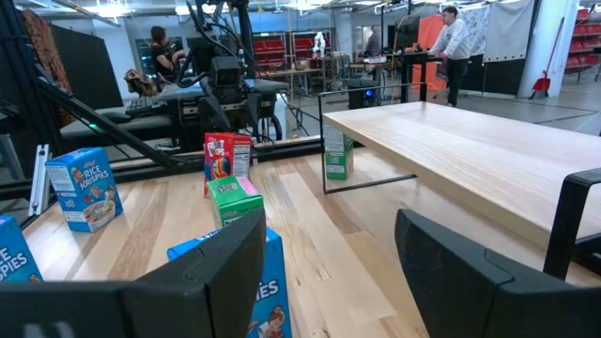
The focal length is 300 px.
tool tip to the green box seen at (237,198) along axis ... 0.171 meters.
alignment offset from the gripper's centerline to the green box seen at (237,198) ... Left by 0.076 meters and down by 0.073 meters.
